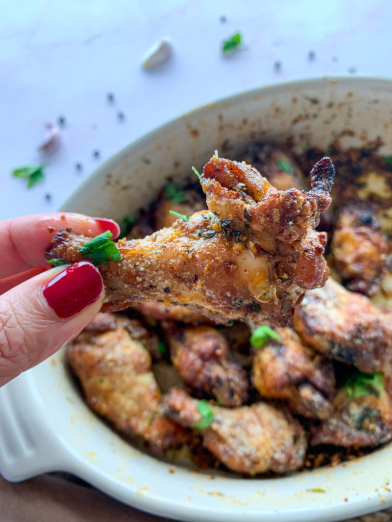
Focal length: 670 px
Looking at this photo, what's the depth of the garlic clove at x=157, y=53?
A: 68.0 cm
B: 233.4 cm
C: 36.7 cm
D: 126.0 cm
C

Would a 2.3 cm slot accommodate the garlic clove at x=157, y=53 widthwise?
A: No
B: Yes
B

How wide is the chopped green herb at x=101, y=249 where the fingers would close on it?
1.0 cm

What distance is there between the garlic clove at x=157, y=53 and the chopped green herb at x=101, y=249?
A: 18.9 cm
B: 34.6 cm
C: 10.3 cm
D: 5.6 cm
A

